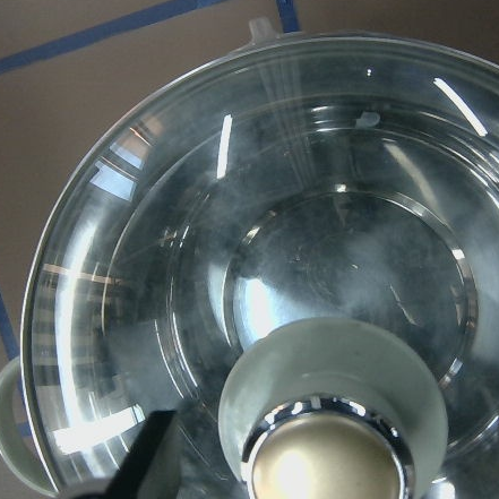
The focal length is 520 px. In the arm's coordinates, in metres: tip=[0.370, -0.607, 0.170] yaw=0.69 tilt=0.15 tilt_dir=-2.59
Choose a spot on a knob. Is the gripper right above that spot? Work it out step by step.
Knob: at (325, 467)
Going straight down, the gripper lands at: (335, 420)
Offset right in the image ≈ 0.000 m
Offset up in the image ≈ 0.001 m
Image right, in the arm's axes = (cos(yaw), sin(yaw)) = (cos(0.69), sin(0.69)) = (0.771, 0.637)
Image up, in the arm's axes = (-sin(yaw), cos(yaw)) = (-0.637, 0.771)
Move = offset right × image right + offset up × image up = 0.000 × (0.771, 0.637) + 0.001 × (-0.637, 0.771) = (-0.001, 0.001) m
New position = tip + move = (0.370, -0.607) + (-0.001, 0.001) = (0.369, -0.606) m
Length of the move = √((-0.001)² + 0.001²) = 0.001 m
Lined up (within 0.02 m)? 0.001 < 0.02, so yes
